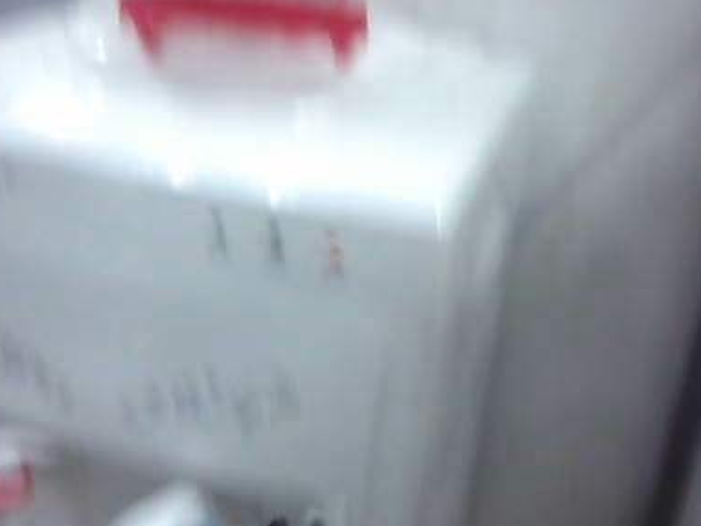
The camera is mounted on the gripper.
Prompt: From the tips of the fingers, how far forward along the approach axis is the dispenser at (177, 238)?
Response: Approx. 21.5 centimeters.

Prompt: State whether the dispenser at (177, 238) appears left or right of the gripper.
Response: Left.

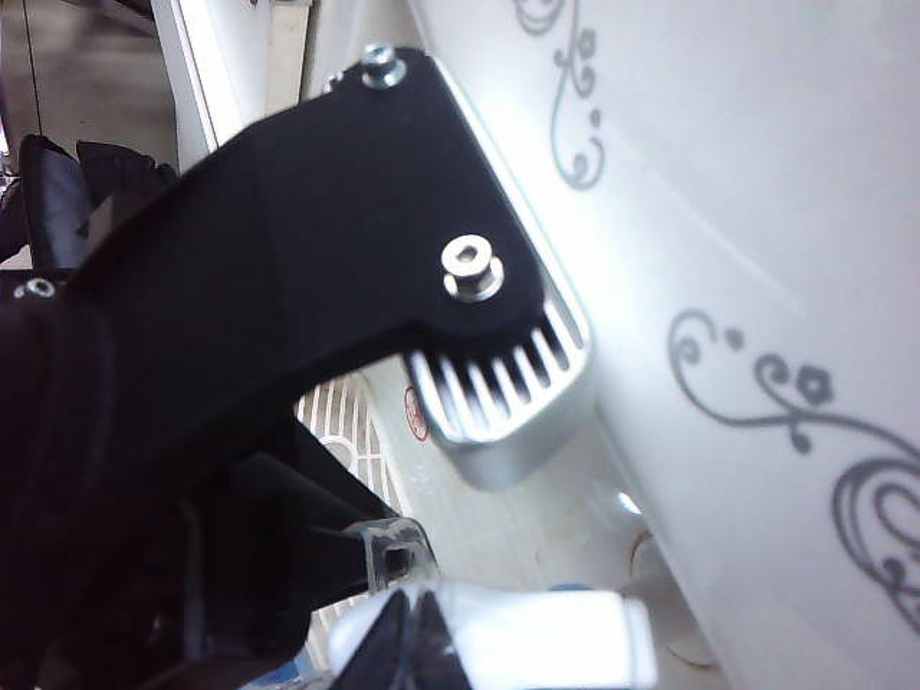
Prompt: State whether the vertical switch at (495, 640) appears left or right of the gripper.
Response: Right.

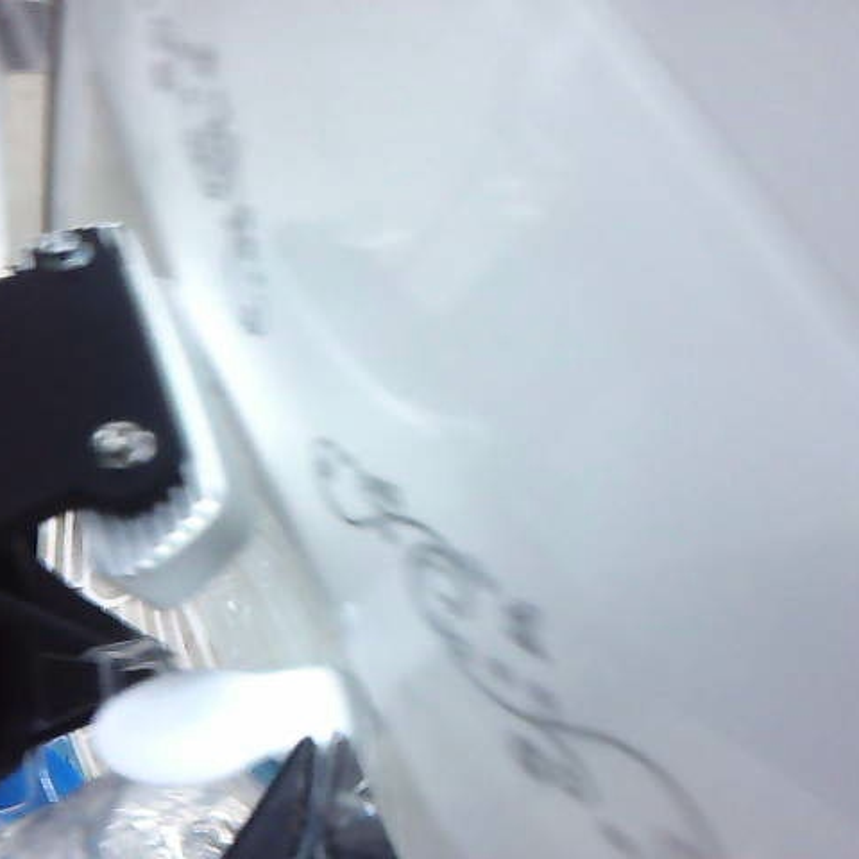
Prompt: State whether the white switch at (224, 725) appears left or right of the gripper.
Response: Left.

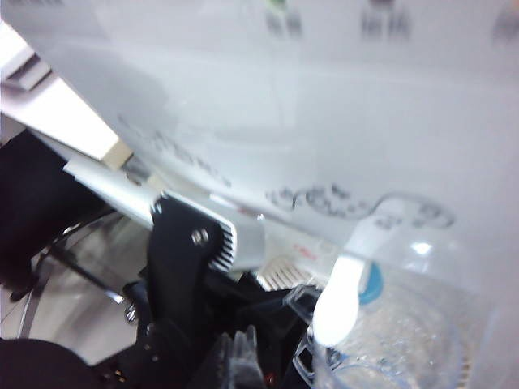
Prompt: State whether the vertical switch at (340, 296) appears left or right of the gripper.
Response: Right.

